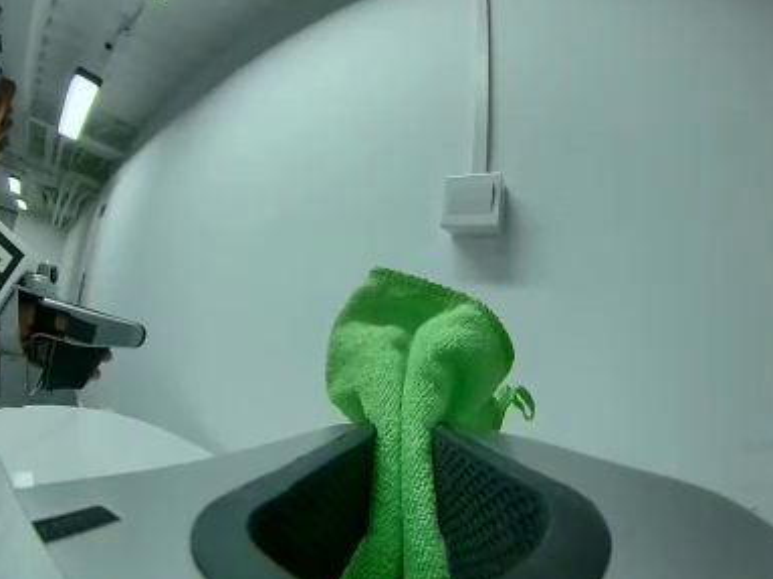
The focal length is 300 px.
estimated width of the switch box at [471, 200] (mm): 92
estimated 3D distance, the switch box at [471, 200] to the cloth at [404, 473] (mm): 396
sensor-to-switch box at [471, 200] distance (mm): 436
